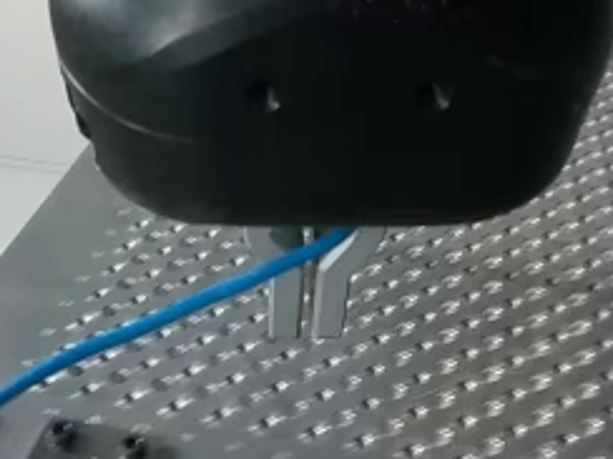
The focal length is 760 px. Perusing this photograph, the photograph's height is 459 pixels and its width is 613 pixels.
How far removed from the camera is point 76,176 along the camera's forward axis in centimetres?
45.6

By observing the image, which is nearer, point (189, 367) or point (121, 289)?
point (189, 367)

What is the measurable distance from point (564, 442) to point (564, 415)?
0.01m

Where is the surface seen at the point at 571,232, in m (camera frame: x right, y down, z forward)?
(0.144, 0.002, 0.432)

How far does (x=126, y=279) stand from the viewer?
0.38 meters

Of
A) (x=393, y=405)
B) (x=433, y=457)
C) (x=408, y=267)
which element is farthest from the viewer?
(x=408, y=267)

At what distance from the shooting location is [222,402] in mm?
321

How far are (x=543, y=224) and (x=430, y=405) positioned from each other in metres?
0.15

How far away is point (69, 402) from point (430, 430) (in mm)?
153

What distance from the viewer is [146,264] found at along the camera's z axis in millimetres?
392

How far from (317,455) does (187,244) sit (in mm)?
152

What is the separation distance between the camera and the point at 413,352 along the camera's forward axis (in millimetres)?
352

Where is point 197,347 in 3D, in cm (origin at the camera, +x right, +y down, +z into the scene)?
(-5.0, 5.5, 34.7)

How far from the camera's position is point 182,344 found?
1.140ft

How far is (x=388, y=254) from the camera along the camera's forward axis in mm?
409

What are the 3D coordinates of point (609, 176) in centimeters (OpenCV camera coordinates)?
(18.1, -3.1, 47.7)

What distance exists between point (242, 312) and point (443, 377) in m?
0.10

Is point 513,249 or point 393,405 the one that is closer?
point 393,405

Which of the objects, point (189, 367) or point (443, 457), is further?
point (189, 367)

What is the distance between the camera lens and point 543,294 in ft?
1.27

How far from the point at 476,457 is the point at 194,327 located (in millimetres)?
138

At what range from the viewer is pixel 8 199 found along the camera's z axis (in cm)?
158.3

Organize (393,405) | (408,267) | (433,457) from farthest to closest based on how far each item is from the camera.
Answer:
1. (408,267)
2. (393,405)
3. (433,457)
